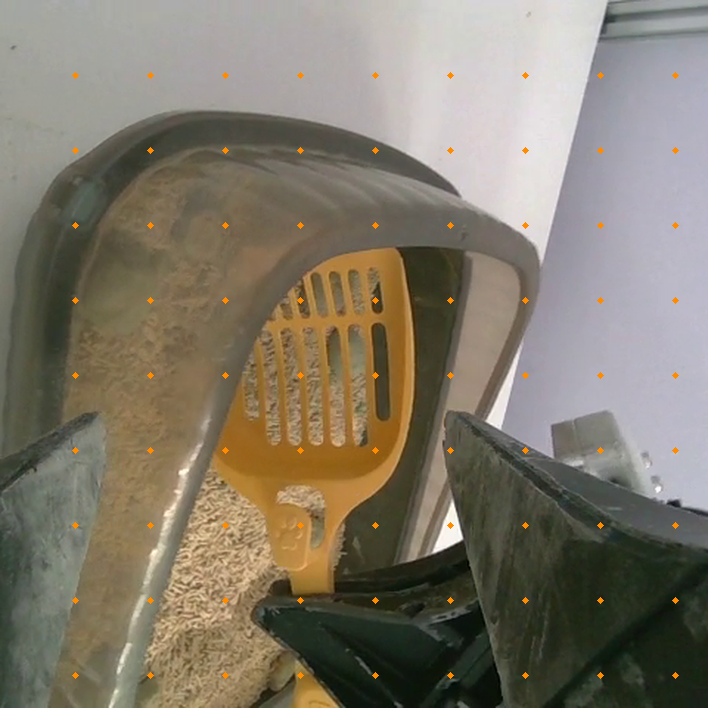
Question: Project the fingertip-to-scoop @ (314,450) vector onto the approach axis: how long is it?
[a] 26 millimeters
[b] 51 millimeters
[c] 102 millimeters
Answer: [b] 51 millimeters

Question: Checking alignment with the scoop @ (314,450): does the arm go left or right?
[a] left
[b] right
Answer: [b] right

